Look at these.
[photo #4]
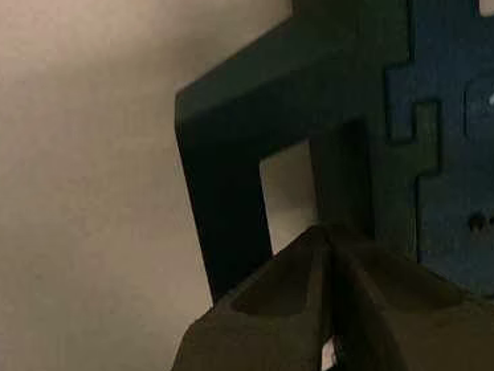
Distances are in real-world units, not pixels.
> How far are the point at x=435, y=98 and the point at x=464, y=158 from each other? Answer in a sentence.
The Euclidean distance from the point at x=435, y=98 to the point at x=464, y=158 measures 1.6 cm.
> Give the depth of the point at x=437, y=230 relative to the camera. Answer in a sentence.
From the viewpoint of this photo, the point at x=437, y=230 is 12.2 cm away.
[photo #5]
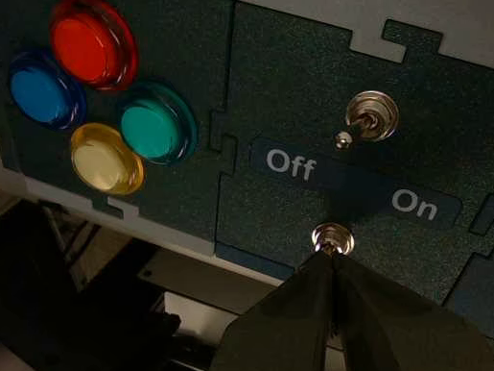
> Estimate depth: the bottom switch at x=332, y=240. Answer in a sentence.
The bottom switch at x=332, y=240 lies at roughly 15.6 cm from the camera.
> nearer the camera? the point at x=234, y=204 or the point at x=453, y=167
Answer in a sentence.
Of the point at x=234, y=204 and the point at x=453, y=167, the one in front from the camera's view is the point at x=453, y=167.
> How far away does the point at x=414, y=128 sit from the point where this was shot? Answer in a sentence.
Relative to the camera, the point at x=414, y=128 sits at a depth of 12.5 cm.
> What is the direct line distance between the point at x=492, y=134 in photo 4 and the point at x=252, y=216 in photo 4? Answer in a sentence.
The distance separating the point at x=492, y=134 in photo 4 and the point at x=252, y=216 in photo 4 is roughly 5.1 cm.
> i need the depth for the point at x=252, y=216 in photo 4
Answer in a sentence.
The camera is separated from the point at x=252, y=216 in photo 4 by 11.3 cm.
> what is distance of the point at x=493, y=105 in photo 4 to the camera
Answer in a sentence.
The depth of the point at x=493, y=105 in photo 4 is 10.8 cm.
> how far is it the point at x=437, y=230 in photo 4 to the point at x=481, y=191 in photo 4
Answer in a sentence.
The estimated distance from the point at x=481, y=191 in photo 4 to the point at x=437, y=230 in photo 4 is 1.2 cm.
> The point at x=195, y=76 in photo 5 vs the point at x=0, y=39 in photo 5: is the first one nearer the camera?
Yep.
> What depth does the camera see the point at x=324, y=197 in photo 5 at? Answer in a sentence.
Along the camera's viewing axis, the point at x=324, y=197 in photo 5 is 15.2 cm out.
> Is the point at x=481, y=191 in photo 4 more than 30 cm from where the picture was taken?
Nope.
